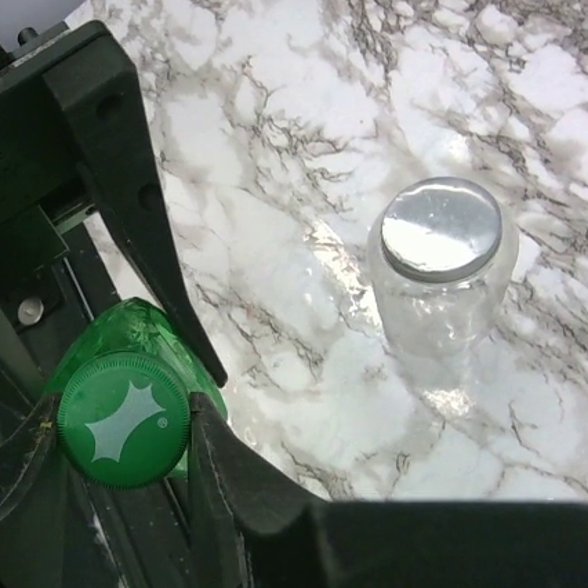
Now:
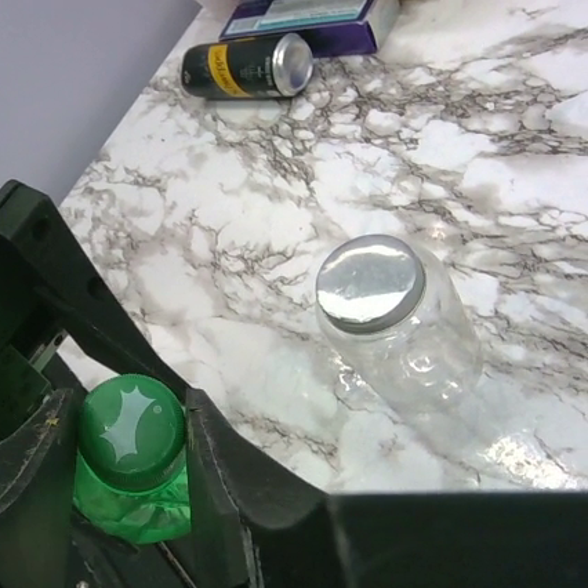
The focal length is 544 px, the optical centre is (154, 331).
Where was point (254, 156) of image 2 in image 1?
[337, 15]
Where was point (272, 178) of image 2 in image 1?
[349, 50]
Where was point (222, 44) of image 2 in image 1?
out of view
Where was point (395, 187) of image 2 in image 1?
[479, 110]
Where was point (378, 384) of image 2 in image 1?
[391, 319]
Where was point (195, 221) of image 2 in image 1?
[247, 71]
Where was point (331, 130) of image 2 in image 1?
[436, 14]
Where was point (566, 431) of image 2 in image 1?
[538, 410]
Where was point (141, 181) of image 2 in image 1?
out of view
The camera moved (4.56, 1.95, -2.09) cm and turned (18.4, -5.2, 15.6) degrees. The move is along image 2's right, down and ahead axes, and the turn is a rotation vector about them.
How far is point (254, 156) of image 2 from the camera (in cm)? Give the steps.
Match in image 1: (337, 15)
Lens distortion: small
With the camera's turn undone = (337, 15) rotated by (-18.4, 5.2, -15.6) degrees = (304, 173)
Shift in x = 304 - 254 = 50 px
Pixels from centre = 304 - 154 = 150 px
Depth = (focal length · move right - pixels from centre · move ahead) / shift = (544 · 4.56 - 150 · (-2.09)) / 50 = (2480.64 - (-313.5)) / 50 = 2794.14 / 50 = 55.9 cm
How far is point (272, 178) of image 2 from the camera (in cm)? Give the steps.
Match in image 1: (349, 50)
Lens distortion: small
With the camera's turn undone = (349, 50) rotated by (-18.4, 5.2, -15.6) degrees = (326, 196)
Shift in x = 326 - 272 = 54 px
Pixels from centre = 326 - 154 = 172 px
Depth = (focal length · move right - pixels from centre · move ahead) / shift = (544 · 4.56 - 172 · (-2.09)) / 54 = (2480.64 - (-359.48)) / 54 = 2840.12 / 54 = 52.6 cm
